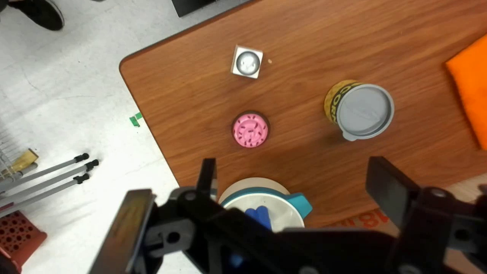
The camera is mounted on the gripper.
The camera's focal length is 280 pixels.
Please work out how wide the cupcake seen at <250, 129> is. In millimeters, please. No need to be exact. Answer in a sentence. -> That'd be about 48 mm.
What depth does the camera see the cupcake seen at <250, 129> at? In millimeters, please. No need to be exact. Tell me briefly. -> Depth: 339 mm.
